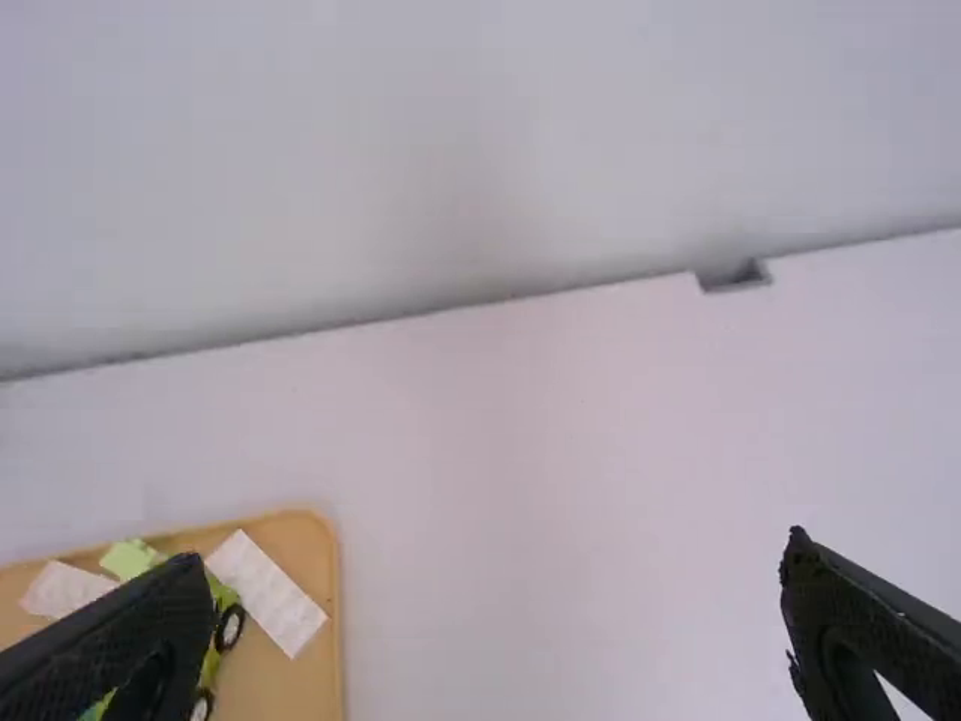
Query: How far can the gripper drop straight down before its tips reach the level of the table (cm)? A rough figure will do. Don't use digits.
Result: Thirty centimetres.
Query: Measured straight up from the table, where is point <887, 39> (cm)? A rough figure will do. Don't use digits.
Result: Eighteen centimetres.
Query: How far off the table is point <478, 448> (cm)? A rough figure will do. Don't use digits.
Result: Zero centimetres.
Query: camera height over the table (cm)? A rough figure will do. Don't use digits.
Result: Forty centimetres.
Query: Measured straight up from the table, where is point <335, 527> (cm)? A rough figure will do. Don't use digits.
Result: Zero centimetres.
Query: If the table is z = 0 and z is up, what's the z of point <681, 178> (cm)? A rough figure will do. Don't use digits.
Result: Nine centimetres.
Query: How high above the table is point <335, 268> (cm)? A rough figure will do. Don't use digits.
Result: Five centimetres.
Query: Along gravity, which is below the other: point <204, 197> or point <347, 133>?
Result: Point <204, 197>.
